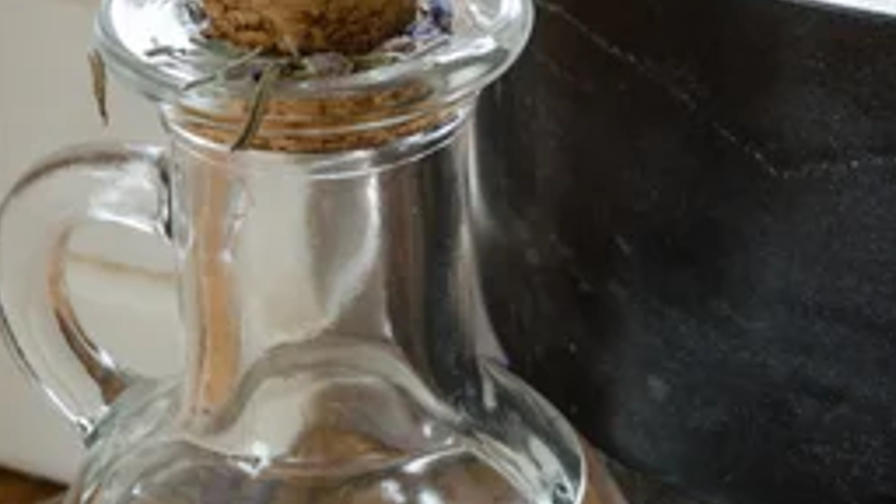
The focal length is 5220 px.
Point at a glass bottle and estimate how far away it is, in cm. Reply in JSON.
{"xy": [320, 502], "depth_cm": 53.9}
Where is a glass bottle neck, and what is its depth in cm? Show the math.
Location: (323, 292)
Opposite edges: (320, 460), (330, 155)
Apparent size = √((330 − 320)² + (460 − 155)²) = 305 px
Actual size ≈ 3.1 cm
Distance = focal length × actual size ÷ apparent size = 5220 × 3.1 ÷ 305 = 53.1 cm
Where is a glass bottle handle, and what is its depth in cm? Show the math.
Location: (47, 267)
Opposite edges: (47, 397), (96, 145)
Apparent size = √((96 − 47)² + (397 − 145)²) = 257 px
Actual size ≈ 2.7 cm
Distance = focal length × actual size ÷ apparent size = 5220 × 2.7 ÷ 257 = 54.8 cm
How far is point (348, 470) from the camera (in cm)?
54.0
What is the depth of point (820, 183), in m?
0.548
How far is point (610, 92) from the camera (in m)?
0.564
